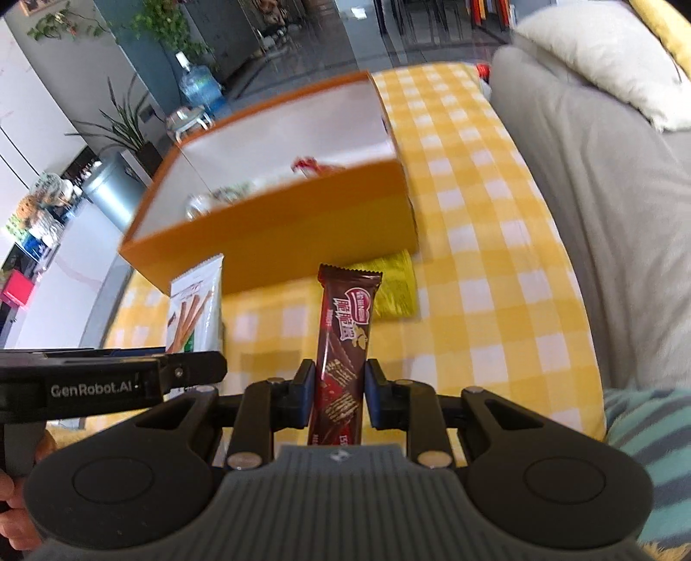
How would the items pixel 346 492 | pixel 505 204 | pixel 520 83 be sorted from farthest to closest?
pixel 520 83
pixel 505 204
pixel 346 492

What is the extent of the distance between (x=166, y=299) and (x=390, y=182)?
0.325 metres

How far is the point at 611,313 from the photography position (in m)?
0.334

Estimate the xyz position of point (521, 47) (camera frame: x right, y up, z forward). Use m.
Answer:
(0.479, 0.644, 0.567)

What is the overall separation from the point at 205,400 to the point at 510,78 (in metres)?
0.868

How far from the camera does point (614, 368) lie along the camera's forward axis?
31.6 centimetres

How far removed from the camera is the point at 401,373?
0.811 feet

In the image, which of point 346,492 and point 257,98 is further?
point 257,98

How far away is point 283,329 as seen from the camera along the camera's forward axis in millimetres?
304

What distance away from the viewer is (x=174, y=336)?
0.628ft

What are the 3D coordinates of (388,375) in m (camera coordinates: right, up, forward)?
(0.038, -0.067, 0.250)

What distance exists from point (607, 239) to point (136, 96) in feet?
8.600

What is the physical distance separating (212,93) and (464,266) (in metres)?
2.490

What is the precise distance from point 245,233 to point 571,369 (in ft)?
0.963

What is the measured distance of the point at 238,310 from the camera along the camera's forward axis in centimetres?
33.5

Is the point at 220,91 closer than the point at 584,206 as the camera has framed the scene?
No

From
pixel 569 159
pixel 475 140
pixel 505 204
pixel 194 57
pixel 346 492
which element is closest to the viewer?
pixel 346 492

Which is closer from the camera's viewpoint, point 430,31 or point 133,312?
point 133,312

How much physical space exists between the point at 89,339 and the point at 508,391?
1.499 meters

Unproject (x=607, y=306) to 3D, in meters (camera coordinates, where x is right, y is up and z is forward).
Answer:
(0.378, -0.021, 0.342)

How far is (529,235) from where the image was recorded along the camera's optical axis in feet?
0.900

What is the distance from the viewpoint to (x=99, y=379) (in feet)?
0.303

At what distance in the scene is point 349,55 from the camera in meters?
1.986
